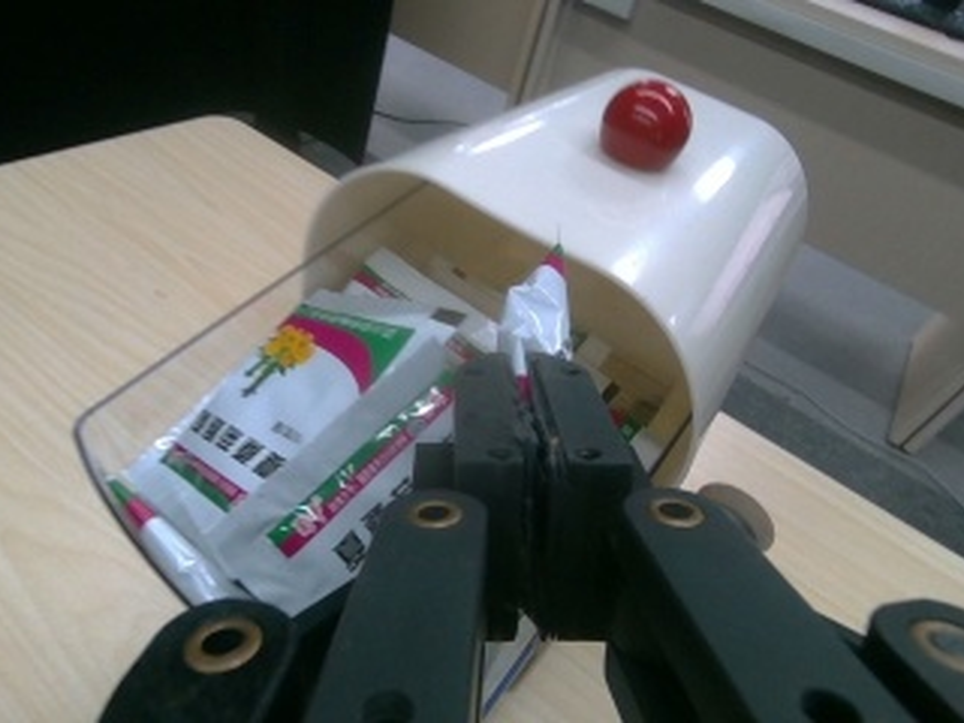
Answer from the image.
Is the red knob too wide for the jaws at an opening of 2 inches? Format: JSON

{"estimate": false}

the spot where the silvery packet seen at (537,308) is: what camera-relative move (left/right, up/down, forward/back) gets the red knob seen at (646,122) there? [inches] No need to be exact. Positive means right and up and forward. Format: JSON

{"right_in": -1, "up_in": -2, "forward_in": -2}

